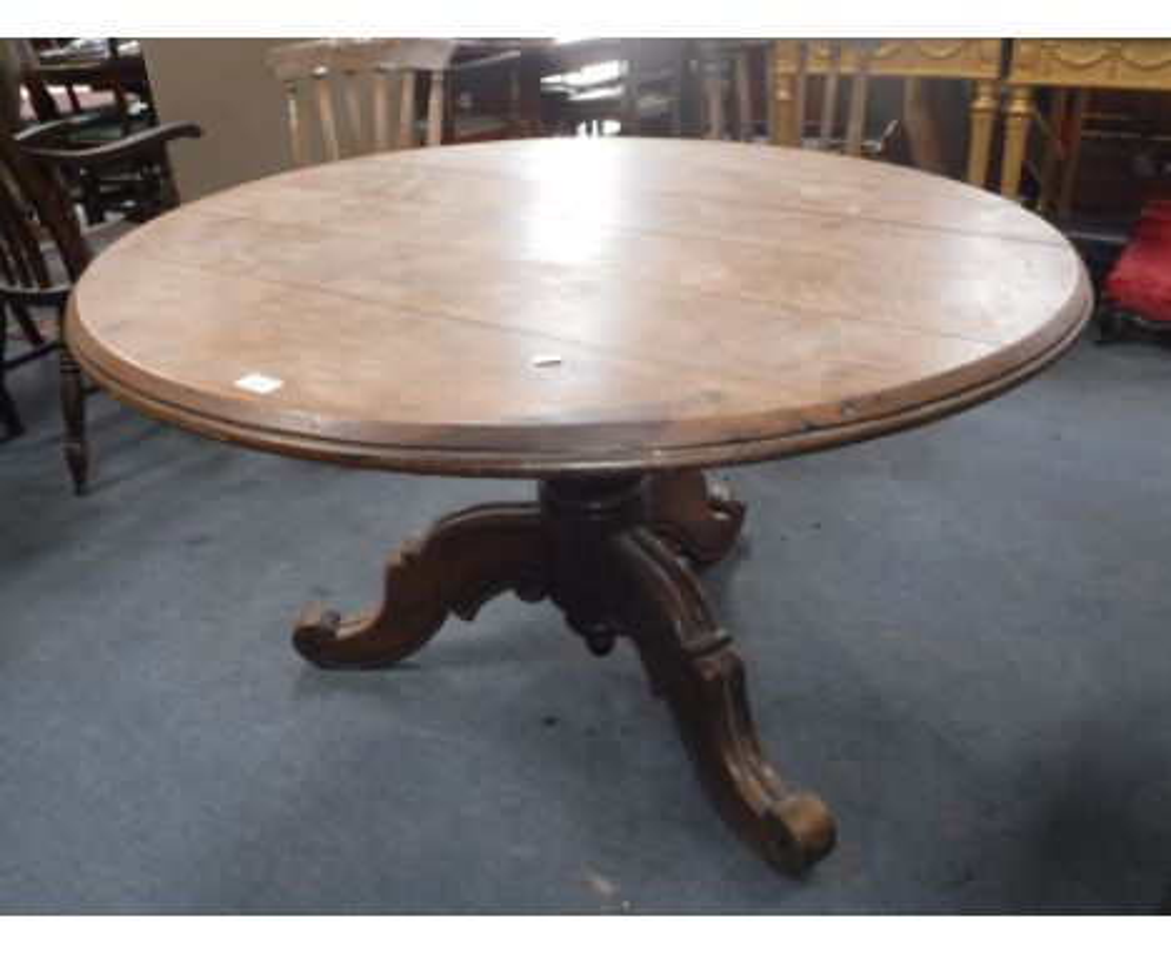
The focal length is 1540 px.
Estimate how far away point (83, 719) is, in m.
2.62
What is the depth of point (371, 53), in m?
3.12
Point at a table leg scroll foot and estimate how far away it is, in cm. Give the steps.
Position in the image: (714, 704)
Edge pixels: (624, 536), (799, 869)
Size in pixels = sqrt((799 - 624)^2 + (869 - 536)^2) = 376 px
True size: about 55.7 cm
Distance = focal length * true size / size in pixels = 1540 * 55.7 / 376 = 228.1 cm
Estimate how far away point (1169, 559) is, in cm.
289.4
